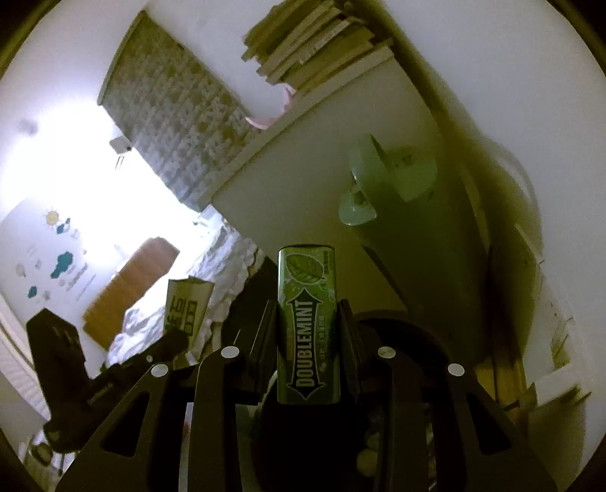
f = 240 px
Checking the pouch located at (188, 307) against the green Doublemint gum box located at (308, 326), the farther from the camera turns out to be the pouch.
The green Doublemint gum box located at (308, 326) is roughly 27 mm across.
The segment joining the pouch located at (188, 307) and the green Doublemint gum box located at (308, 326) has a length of 150 mm.
